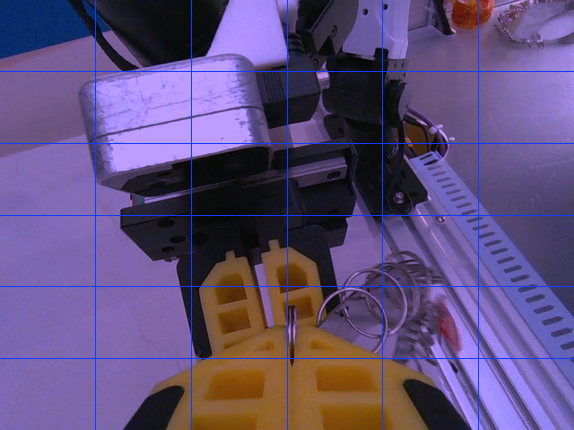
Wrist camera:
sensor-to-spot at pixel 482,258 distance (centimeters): 35.6
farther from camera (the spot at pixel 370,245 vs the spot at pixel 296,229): spot at pixel 370,245
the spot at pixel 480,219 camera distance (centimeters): 38.5
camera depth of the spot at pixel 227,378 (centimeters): 7.2
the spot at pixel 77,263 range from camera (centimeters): 43.3
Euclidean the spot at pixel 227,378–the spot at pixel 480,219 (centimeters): 38.6
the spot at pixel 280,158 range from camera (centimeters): 14.3
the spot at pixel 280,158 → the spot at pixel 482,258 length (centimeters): 30.1
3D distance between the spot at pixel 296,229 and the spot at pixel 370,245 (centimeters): 26.8
